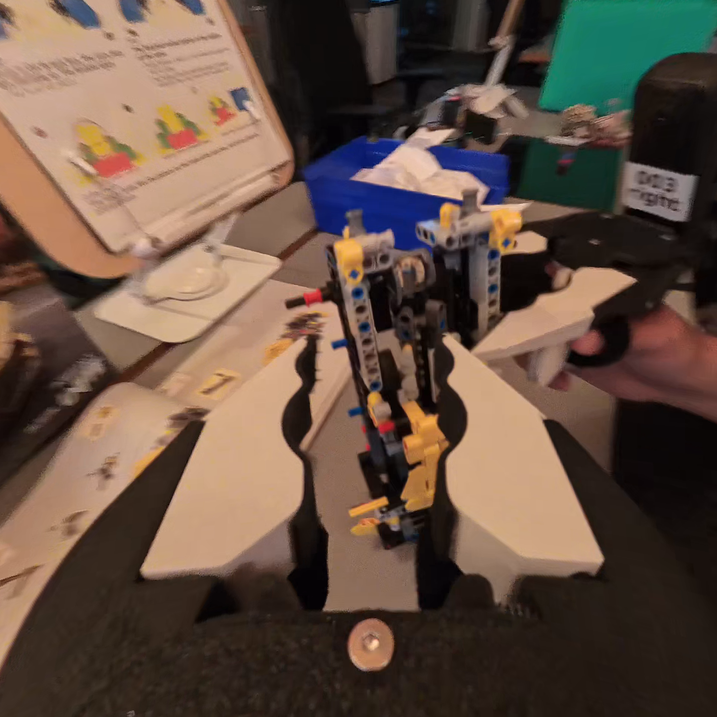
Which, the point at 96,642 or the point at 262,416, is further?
the point at 262,416

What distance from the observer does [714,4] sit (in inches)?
38.06

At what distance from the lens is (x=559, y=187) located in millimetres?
819

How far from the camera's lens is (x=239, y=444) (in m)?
0.086

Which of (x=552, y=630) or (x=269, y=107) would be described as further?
(x=269, y=107)

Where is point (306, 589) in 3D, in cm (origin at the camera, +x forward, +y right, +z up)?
(28.3, -3.8, -17.1)

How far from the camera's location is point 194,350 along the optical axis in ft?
1.613

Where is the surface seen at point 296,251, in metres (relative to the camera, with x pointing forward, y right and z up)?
(0.657, -0.100, 0.174)

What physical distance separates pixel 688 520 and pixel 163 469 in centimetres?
37.8

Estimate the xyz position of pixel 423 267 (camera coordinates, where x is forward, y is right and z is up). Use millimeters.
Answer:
(168, 29, 39)

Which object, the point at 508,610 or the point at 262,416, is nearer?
the point at 508,610

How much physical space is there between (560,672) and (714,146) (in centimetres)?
25.5

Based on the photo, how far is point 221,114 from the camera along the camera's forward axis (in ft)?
1.581

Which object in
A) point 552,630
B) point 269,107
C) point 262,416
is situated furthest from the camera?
point 269,107

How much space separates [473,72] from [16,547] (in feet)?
19.845

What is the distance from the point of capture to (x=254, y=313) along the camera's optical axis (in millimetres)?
536

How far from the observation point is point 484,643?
0.155 ft

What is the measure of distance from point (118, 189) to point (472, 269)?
374mm

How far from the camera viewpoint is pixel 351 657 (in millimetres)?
47

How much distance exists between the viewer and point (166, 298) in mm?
565

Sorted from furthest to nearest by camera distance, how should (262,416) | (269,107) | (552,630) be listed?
(269,107), (262,416), (552,630)

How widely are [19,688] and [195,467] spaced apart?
1.49 inches

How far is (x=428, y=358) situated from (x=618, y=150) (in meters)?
1.136
